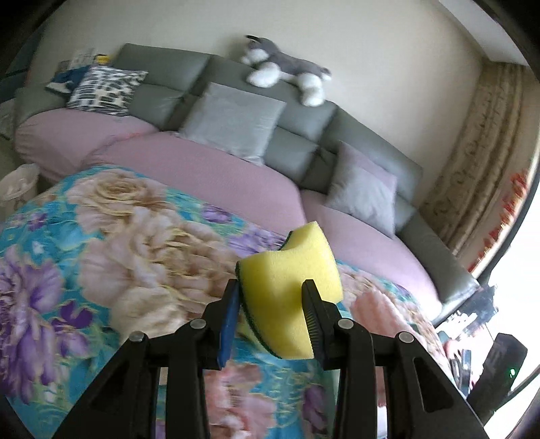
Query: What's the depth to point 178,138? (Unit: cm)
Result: Somewhere near 72.5 centimeters.
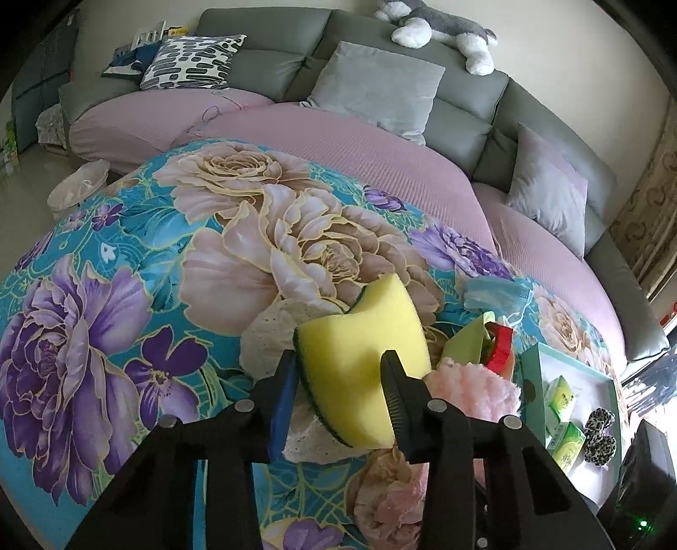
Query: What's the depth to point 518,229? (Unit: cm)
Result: Somewhere near 55.2 centimeters.
